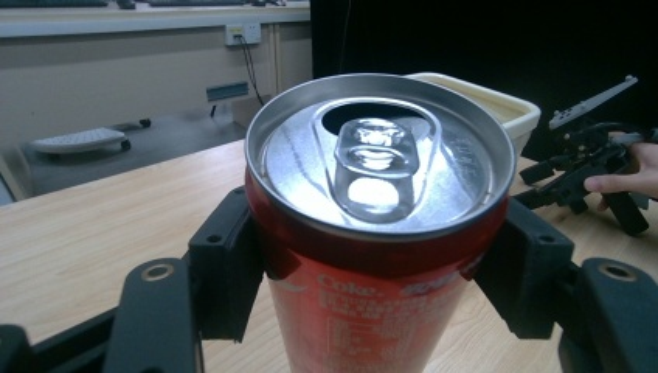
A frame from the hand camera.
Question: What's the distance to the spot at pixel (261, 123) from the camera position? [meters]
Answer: around 0.084 m

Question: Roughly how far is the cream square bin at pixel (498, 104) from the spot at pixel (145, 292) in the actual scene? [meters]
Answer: around 0.404 m

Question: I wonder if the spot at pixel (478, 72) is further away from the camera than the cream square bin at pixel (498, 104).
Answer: yes

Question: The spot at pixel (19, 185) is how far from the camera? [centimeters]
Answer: around 122.2 cm

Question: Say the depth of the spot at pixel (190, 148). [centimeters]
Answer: around 193.0 cm

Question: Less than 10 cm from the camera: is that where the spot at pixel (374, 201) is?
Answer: yes

